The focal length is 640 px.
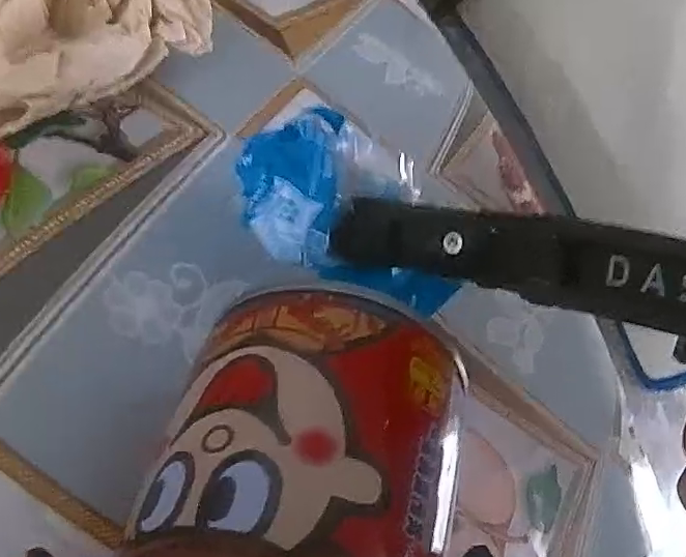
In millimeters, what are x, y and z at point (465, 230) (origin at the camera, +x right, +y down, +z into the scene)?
(31, -13, 159)

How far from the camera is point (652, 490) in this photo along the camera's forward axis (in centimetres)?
28.2

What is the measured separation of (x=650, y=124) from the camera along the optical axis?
1466mm

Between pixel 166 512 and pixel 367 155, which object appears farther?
pixel 367 155

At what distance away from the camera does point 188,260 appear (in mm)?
187

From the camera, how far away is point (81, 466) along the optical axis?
0.446ft

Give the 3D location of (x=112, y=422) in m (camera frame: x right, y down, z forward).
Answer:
(-0.057, 0.035, 0.146)

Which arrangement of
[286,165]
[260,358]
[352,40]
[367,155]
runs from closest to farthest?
[260,358]
[286,165]
[367,155]
[352,40]

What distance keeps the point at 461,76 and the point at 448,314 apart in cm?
19.2

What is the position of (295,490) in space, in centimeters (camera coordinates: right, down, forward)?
(-0.7, 3.5, 10.0)

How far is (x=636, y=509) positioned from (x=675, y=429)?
1.478 m

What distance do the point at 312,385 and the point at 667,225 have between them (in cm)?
156.4

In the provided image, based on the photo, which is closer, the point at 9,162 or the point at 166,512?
the point at 166,512

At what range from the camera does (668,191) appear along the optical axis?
56.40 inches

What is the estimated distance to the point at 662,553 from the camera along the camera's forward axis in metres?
1.210

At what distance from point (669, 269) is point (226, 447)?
0.092m

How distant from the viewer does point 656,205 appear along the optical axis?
57.41 inches

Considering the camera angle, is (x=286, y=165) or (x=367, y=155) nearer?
(x=286, y=165)

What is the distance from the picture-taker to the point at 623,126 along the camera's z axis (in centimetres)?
152.1

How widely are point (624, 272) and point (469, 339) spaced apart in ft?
0.438

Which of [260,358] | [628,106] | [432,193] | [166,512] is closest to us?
[166,512]

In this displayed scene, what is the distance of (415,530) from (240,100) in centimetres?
18.7

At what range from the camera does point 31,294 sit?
151 mm
